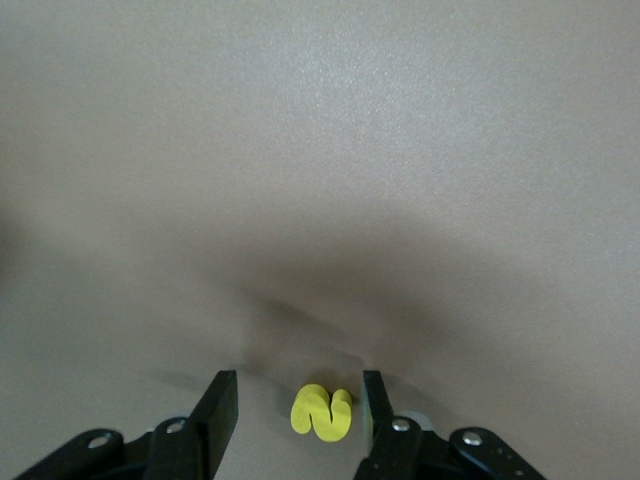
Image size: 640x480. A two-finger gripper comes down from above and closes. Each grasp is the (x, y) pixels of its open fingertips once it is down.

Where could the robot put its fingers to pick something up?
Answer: [[269, 400], [376, 418]]

